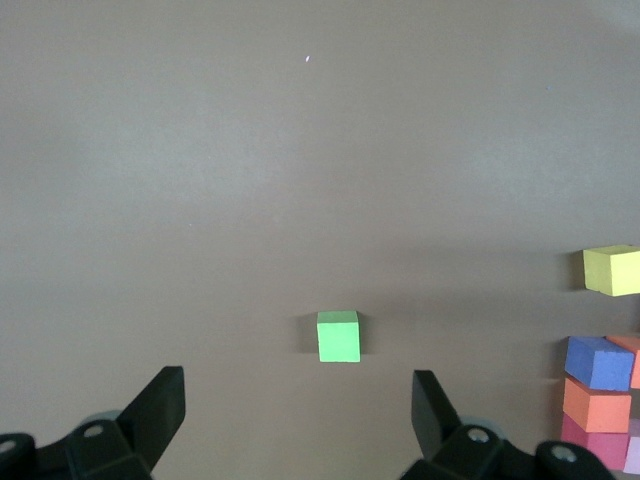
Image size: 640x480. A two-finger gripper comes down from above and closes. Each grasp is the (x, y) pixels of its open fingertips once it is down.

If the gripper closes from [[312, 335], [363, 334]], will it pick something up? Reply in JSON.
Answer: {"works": true}

